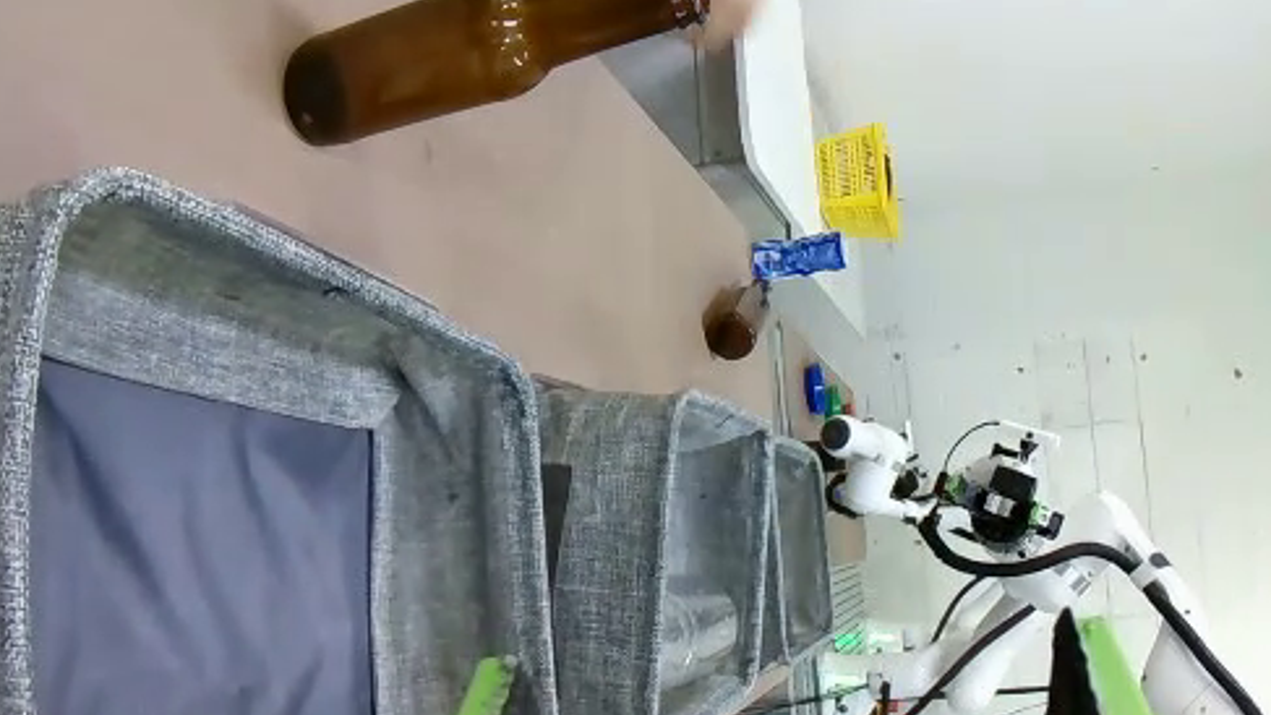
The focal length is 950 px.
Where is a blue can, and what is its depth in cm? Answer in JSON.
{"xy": [797, 257], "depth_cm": 122.4}
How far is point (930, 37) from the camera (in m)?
2.486
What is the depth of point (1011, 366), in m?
3.630
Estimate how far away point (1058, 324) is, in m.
3.577
